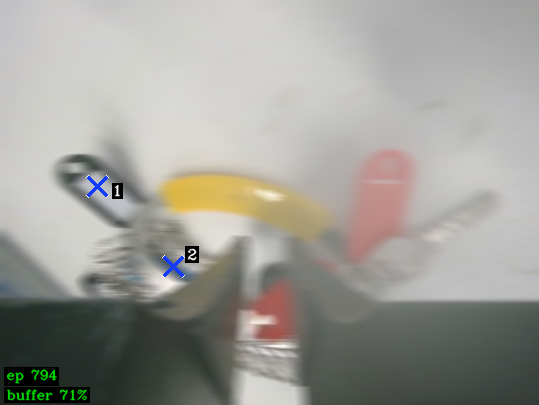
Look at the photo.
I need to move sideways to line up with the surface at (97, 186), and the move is 89 millimeters to the left.
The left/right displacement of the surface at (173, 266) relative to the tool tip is 50 millimeters to the left.
